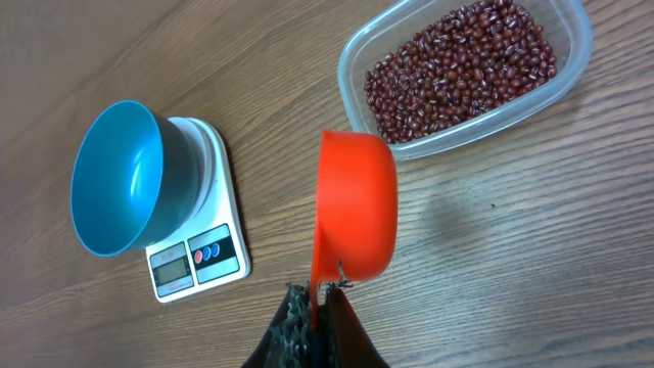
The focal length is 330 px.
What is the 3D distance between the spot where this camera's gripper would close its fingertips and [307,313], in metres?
0.021

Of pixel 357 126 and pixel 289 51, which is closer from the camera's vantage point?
pixel 357 126

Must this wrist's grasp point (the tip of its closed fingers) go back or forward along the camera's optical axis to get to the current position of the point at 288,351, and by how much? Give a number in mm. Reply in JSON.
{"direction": "back", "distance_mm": 35}

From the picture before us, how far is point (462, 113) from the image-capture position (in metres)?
0.247

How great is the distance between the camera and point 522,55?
0.236 meters

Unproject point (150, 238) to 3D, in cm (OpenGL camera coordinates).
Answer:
(-17.7, -5.7, -33.7)

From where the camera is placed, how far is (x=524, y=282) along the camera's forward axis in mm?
248

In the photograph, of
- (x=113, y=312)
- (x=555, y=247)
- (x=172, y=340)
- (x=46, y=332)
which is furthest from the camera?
(x=46, y=332)

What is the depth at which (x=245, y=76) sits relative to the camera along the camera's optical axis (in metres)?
0.424

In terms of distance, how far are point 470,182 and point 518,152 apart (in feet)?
0.140

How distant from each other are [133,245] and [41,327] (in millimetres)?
435

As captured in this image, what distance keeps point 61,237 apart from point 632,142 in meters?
0.780

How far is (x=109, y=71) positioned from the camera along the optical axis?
1.942 ft

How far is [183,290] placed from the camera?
39.9cm

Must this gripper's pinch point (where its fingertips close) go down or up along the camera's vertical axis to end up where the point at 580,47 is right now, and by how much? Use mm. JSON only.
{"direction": "up", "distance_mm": 114}

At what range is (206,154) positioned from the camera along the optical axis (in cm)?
38.3

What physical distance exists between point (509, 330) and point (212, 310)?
0.311m

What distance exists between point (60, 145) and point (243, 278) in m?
0.529

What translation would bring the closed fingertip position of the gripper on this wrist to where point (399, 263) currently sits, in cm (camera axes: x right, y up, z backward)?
(6.7, -3.7, -20.1)

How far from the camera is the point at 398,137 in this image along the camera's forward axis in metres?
0.267

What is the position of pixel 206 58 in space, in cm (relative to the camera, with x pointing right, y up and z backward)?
(-16.5, 17.5, -46.6)

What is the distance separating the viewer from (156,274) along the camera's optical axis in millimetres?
419

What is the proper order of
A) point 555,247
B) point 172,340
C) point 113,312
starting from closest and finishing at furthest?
point 555,247, point 172,340, point 113,312

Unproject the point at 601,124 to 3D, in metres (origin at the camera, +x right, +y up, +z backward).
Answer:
(0.203, 0.043, -0.241)

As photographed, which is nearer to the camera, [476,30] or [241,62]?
[476,30]

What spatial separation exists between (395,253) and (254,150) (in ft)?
0.670
